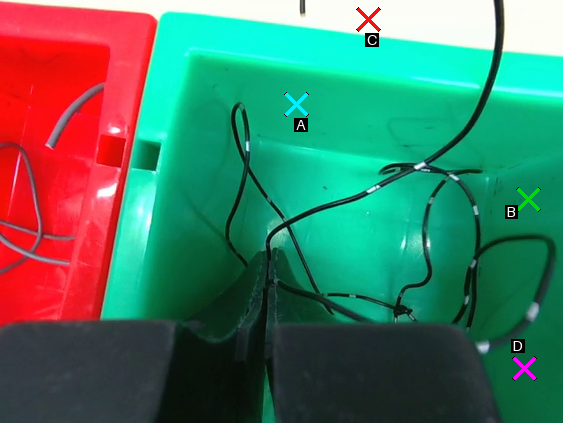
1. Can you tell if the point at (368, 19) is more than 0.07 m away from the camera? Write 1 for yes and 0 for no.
1
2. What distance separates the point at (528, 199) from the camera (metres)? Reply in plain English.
The camera is 0.107 m from the point at (528, 199).
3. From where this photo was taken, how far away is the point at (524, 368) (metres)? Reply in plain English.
Approximately 0.097 m.
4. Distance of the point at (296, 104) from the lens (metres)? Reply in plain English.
It's about 0.099 m away.
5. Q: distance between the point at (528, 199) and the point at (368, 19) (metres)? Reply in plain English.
Just about 0.101 m.
